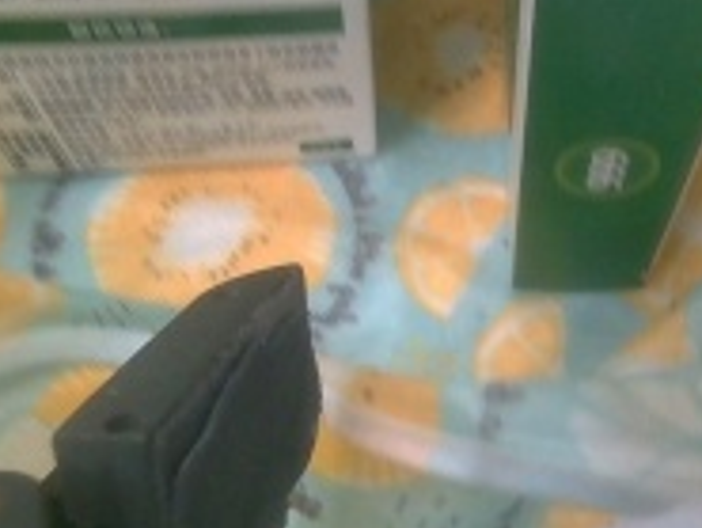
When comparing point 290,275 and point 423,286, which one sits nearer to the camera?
point 290,275

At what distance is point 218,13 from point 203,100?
0.072 feet

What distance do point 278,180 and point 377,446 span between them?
0.061 meters

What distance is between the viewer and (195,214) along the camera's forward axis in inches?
6.91

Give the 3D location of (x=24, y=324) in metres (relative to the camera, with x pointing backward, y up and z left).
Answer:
(-0.159, -0.011, 0.055)

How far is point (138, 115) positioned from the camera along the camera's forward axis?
163 mm

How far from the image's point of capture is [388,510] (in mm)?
145

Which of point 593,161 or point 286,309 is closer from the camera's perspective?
point 286,309

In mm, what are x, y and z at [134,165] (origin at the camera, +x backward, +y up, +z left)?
(-176, 20, 41)

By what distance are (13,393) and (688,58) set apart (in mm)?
123

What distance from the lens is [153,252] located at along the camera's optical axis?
0.566 feet

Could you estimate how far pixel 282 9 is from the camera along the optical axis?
14.3 centimetres

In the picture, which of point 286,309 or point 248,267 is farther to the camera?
point 248,267

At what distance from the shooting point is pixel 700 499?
0.470 feet

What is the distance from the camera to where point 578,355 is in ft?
0.516

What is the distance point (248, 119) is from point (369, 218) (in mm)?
30

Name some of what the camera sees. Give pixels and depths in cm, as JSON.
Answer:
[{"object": "wider white box", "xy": [104, 17], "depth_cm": 14.1}, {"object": "narrower green-and-white box", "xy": [628, 93], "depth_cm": 10.6}]

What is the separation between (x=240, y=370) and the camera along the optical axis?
7.9 cm
